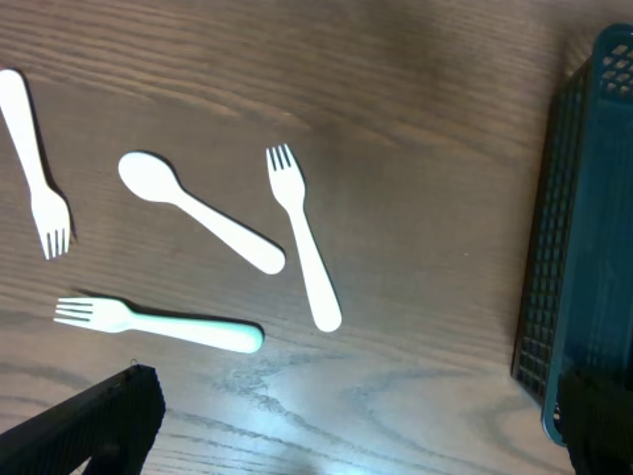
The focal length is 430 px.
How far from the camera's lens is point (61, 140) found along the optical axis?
0.371 metres

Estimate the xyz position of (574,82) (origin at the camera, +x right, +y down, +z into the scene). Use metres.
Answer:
(0.201, -0.121, 0.316)

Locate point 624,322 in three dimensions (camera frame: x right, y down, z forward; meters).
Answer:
(0.269, 0.074, 0.348)

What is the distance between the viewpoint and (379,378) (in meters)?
0.354

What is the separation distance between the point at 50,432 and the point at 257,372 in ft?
0.986

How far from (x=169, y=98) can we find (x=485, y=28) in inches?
11.15

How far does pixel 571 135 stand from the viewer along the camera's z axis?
30.5 centimetres

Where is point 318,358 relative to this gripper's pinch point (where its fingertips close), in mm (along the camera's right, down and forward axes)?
(-5, 66, 261)

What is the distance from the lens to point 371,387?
13.94 inches

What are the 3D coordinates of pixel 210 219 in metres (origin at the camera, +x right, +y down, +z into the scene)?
(-0.087, -0.015, 0.364)

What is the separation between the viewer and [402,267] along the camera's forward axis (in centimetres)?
35.9

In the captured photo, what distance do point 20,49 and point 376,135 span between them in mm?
304

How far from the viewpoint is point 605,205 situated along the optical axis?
0.355m

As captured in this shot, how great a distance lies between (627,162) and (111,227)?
1.471 ft

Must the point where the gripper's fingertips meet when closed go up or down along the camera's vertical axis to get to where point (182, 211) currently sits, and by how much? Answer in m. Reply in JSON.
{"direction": "up", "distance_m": 0.055}

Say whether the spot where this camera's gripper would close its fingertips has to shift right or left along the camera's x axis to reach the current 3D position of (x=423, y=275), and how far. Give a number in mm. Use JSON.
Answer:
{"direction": "right", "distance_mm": 84}

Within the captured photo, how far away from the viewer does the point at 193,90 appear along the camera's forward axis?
1.218 feet

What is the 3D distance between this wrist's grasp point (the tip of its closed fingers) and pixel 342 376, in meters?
0.273

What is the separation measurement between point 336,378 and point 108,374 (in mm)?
184

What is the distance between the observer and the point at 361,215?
1.188 ft

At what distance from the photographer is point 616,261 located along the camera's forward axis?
0.351m
